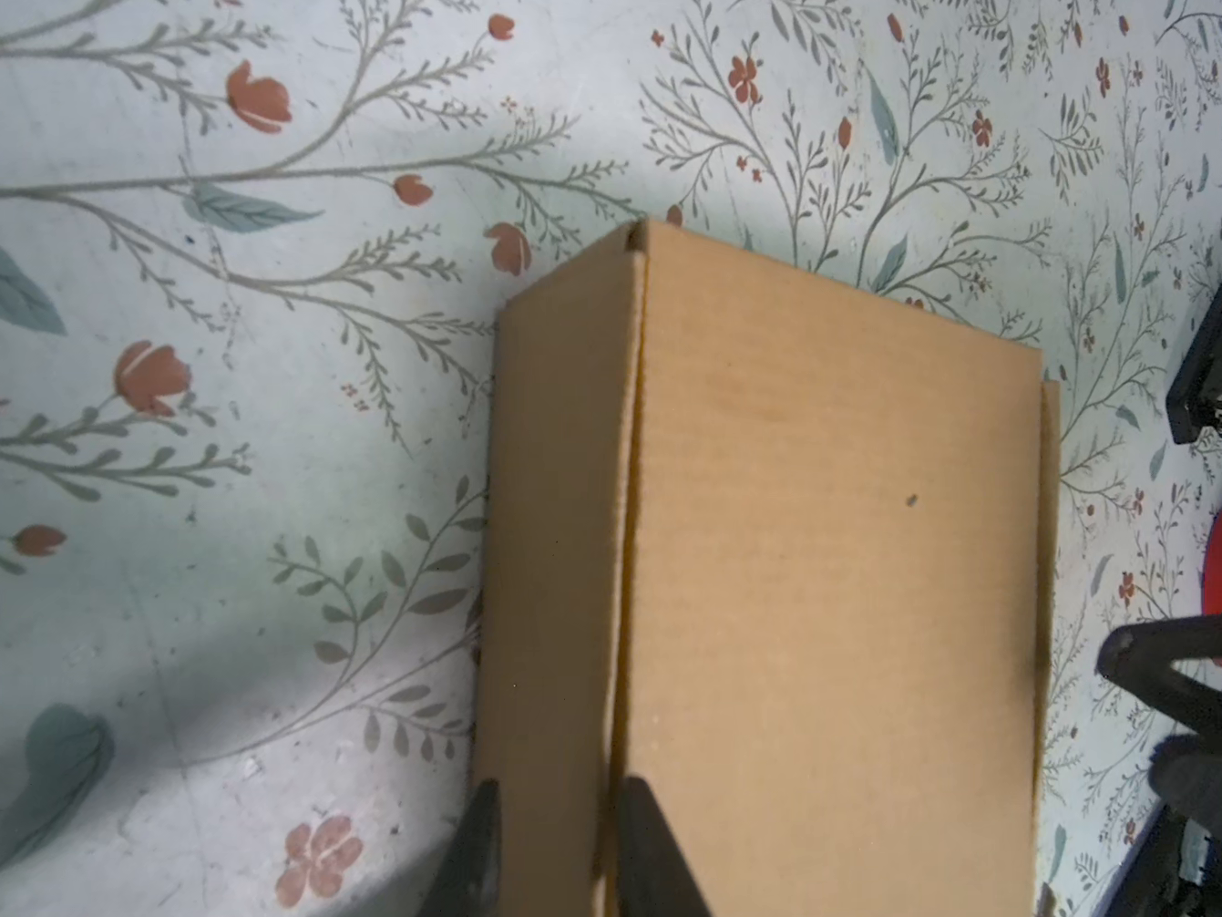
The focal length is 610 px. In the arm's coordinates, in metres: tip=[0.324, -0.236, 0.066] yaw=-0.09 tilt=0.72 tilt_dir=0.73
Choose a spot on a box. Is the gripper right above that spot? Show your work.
Box: pixel (773, 535)
Going straight down, the gripper lands at: (445, 711)
Error right in the image ≈ 0.044 m
Error up in the image ≈ 0.039 m
Image right, in the arm's axes = (cos(yaw), sin(yaw)) = (cos(-0.09), sin(-0.09)) = (0.996, -0.090)
Image up, in the arm's axes = (-sin(yaw), cos(yaw)) = (0.090, 0.996)
Move = error right * image right + error up * image up = 0.044 * (0.996, -0.090) + 0.039 * (0.090, 0.996) = (0.047, 0.035) m
New position = tip + move = (0.324, -0.236) + (0.047, 0.035) = (0.371, -0.201) m
Length of the move = sqrt(0.047^2 + 0.035^2) = 0.059 m
Lined up (within 0.02 m)? 0.059 >= 0.02, so no
